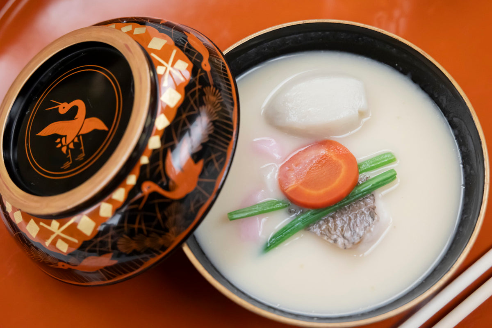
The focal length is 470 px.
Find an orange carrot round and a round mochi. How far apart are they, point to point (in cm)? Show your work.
Orange carrot round: at (319, 174), depth ≈ 17.4 cm
Round mochi: at (317, 105), depth ≈ 18.4 cm
Gap in the image plane ≈ 2.7 cm
Depth gap = 18.4 - 17.4 = 1.0 cm
Straight-line distance = √(gap in the image plane² + depth gap²) = √(2.7² + 1.0²) = 2.9 cm
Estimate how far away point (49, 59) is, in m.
0.160
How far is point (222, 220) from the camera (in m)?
0.179
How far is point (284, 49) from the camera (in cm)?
20.3
